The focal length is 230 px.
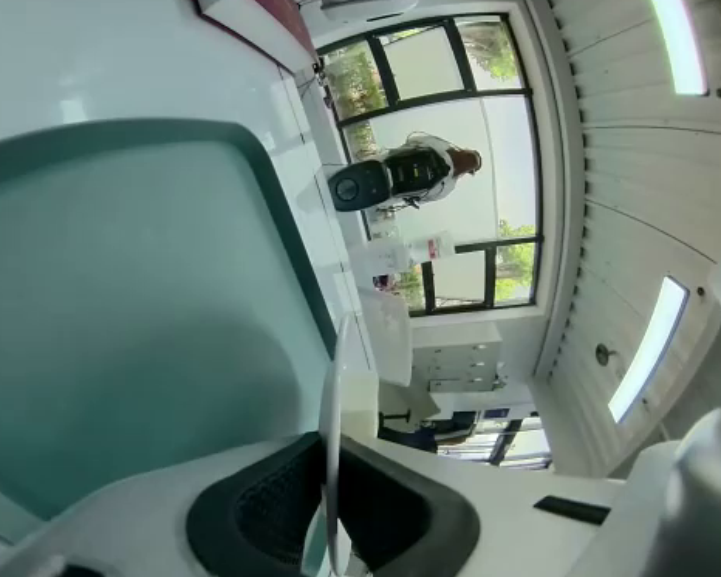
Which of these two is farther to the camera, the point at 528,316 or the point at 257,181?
the point at 528,316

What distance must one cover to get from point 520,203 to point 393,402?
9.713ft

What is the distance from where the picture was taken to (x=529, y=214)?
2.639 m

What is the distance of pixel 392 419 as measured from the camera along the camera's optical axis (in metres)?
2.338

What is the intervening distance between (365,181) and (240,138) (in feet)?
5.066

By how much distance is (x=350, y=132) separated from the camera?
2.520 meters

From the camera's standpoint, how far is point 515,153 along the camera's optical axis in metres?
2.377

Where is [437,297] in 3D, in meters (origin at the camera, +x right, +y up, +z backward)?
(1.103, -0.120, -3.359)

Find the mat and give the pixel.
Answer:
(62,331)

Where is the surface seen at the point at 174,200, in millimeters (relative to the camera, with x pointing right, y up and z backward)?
(-97, 51, -99)

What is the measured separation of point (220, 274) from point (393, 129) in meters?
2.987

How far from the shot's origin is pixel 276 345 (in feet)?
0.566

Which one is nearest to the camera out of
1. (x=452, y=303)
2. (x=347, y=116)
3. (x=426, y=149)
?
(x=426, y=149)

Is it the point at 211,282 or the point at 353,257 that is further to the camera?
the point at 353,257

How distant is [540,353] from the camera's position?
3.084 metres

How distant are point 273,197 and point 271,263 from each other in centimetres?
5.9

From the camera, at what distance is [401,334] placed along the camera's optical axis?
0.855 meters

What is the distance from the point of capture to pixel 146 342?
0.074m
